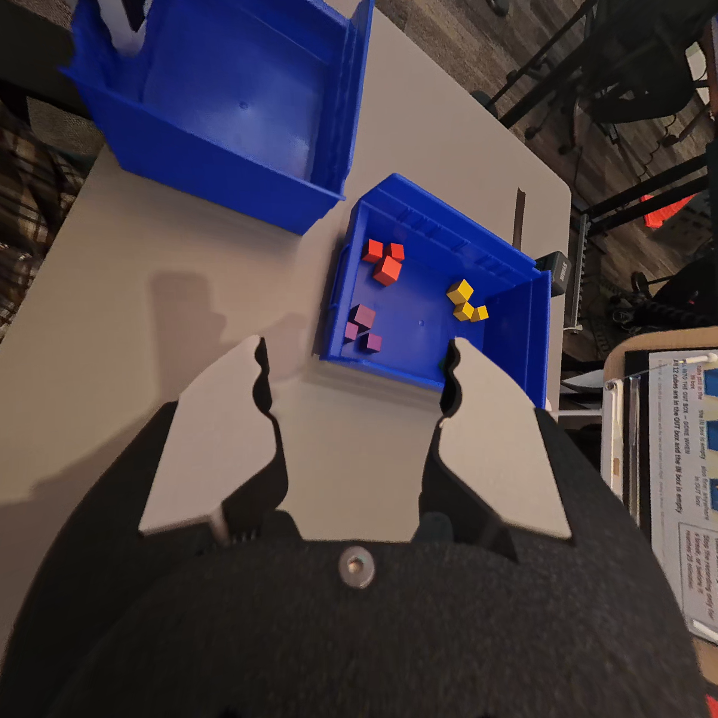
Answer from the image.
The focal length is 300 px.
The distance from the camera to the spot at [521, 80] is 205.6 centimeters.
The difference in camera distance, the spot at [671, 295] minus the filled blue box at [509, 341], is 141.1 centimeters.
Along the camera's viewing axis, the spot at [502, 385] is 9.7 centimeters out.
